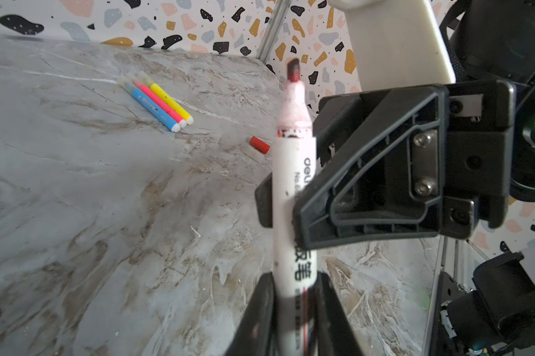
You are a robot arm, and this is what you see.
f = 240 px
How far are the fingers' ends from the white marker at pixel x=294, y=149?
The gap is 0.05 m.
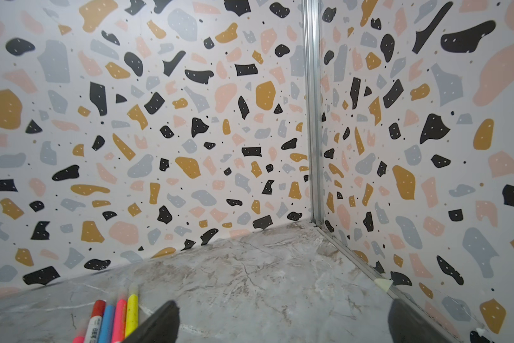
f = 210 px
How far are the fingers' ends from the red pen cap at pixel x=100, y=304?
The gap is 0.42 m.
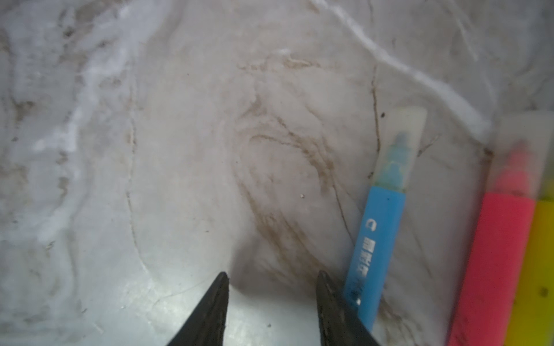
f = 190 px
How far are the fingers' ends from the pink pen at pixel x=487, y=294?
The gap is 0.09 m.
